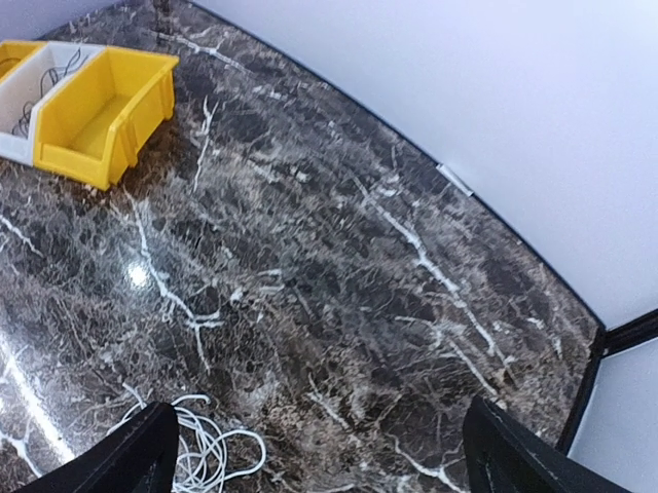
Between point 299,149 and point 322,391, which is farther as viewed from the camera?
point 299,149

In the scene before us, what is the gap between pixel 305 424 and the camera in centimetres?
28.0

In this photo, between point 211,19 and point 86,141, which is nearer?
point 86,141

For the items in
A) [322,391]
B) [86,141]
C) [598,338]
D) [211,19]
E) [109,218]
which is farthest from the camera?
[211,19]

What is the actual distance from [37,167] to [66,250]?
14.4cm

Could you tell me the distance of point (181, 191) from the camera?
0.367 m

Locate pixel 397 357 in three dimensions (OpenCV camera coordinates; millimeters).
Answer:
(76, 108, 327)

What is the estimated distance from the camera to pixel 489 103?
393mm

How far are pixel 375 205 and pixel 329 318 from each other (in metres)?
0.153

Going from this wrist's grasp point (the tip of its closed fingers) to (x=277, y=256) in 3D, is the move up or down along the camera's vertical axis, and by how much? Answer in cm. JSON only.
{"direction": "up", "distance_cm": 4.3}

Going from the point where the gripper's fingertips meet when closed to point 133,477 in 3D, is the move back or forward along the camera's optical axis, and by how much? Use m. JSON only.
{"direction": "back", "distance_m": 0.038}

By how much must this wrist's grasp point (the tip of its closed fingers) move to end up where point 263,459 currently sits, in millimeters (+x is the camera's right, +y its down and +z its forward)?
(-47, 126, 163)

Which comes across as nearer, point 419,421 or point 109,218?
point 419,421

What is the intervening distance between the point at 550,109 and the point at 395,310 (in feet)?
1.002

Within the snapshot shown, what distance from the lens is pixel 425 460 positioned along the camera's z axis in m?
0.280

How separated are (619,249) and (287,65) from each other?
1.879 feet

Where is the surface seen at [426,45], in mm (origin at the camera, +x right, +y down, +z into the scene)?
(142, -268, 401)

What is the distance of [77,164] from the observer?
1.014ft

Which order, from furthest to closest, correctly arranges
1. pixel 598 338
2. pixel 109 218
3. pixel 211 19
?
pixel 211 19
pixel 598 338
pixel 109 218

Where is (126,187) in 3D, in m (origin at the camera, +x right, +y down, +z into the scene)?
(-0.218, -0.068, 0.355)

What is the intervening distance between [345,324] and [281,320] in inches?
2.46

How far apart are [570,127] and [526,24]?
13.3cm

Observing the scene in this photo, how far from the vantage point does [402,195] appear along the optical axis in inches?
16.91

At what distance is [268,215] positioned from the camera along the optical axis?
0.375 m

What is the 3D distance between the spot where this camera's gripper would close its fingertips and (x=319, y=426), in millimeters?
215

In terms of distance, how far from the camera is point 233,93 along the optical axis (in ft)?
1.515

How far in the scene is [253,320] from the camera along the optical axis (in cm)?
31.7
